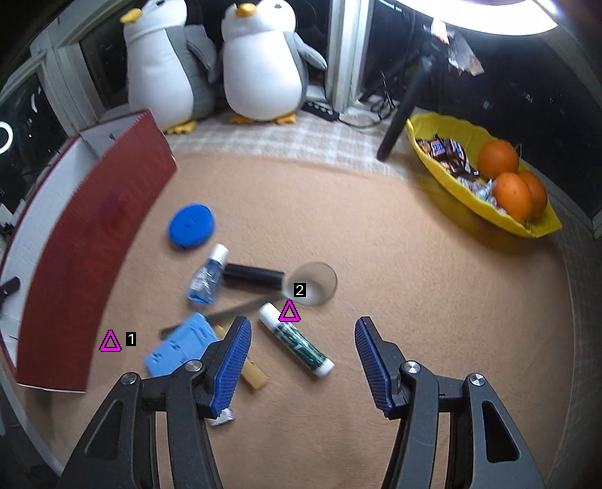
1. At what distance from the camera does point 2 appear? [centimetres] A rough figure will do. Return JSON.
{"estimate_cm": 19}
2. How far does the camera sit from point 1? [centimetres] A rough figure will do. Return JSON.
{"estimate_cm": 17}
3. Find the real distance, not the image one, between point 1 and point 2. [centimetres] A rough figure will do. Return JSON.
{"estimate_cm": 20}
